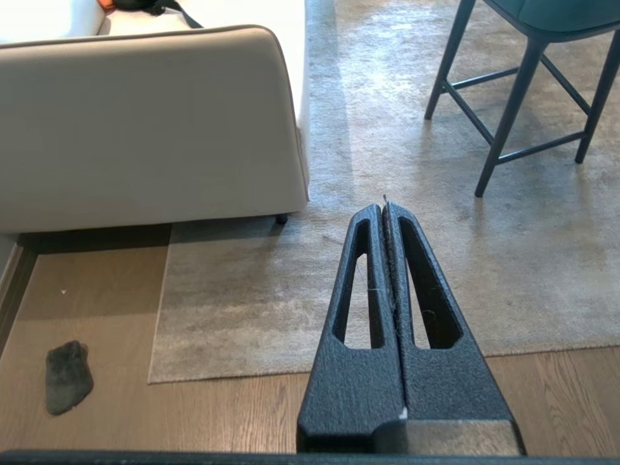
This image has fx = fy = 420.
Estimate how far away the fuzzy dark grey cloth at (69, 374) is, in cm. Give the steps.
Physical size ≈ 16.5 cm
Edges: (69, 341), (69, 409)
Apparent size = 409 − 341 = 68 px
Depth = focal length × physical size ÷ apparent size = 420 × 16.5 ÷ 68 = 101.9 cm
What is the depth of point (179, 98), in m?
0.753
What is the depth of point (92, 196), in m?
0.980
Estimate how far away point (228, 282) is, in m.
1.162
